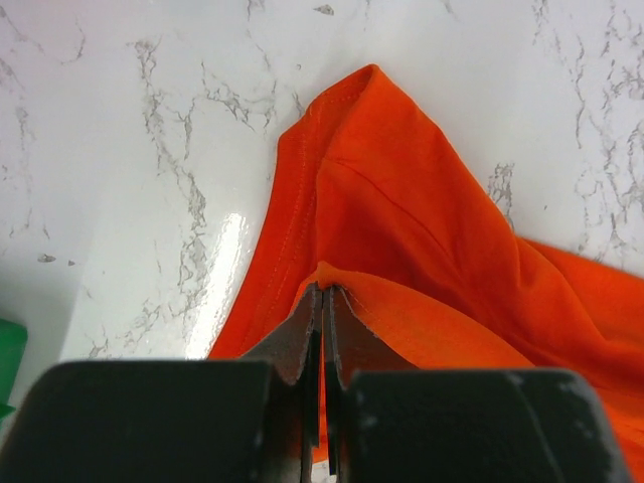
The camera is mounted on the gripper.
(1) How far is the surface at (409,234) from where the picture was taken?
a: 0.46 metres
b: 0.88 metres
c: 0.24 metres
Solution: c
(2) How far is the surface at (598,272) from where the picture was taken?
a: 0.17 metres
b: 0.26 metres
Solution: b
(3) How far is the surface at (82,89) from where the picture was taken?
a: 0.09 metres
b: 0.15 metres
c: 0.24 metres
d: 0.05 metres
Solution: c
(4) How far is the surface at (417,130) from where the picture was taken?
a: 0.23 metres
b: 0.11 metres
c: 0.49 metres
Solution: a
